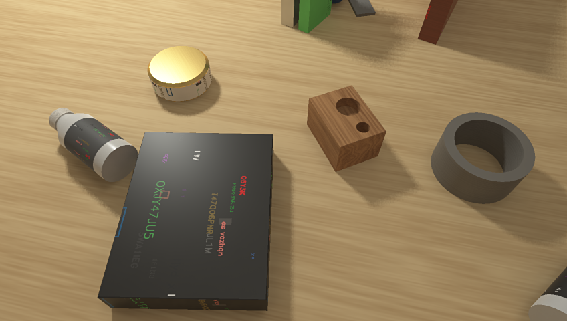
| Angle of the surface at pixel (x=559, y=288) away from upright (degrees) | 30 deg |
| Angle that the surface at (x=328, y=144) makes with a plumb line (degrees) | 0 deg |
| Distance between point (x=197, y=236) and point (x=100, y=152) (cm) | 15.3 cm |
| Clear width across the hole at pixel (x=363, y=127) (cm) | 1.6 cm |
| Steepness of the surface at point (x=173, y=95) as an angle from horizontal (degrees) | 90 deg |
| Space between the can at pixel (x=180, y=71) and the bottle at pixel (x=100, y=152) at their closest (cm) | 8.8 cm |
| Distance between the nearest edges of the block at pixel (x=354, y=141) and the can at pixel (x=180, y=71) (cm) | 15.3 cm |
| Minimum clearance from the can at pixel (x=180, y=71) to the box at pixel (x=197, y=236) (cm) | 8.2 cm |
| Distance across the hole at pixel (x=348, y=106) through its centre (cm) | 3.0 cm |
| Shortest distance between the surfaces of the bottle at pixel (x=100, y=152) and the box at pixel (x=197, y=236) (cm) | 0.9 cm |
